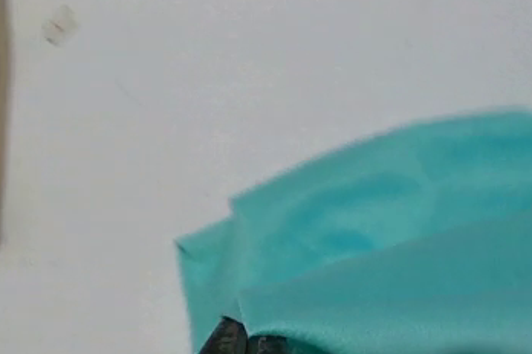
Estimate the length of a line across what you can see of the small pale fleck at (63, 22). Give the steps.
Real size ≈ 2.9 cm
Endpoints: (47, 39), (74, 12)
Size in the image = √((74 - 47)² + (39 - 12)²) = 38 px
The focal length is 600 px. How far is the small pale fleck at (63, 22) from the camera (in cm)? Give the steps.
Depth = focal length · real size / size in the image = 600 · 2.9 / 38 = 45.8 cm
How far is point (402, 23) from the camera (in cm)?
42.4
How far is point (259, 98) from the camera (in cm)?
42.3
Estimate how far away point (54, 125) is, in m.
0.44
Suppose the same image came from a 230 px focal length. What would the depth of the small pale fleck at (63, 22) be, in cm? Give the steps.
Depth = focal length · real size / size in the image = 230 · 2.9 / 38 = 17.6 cm
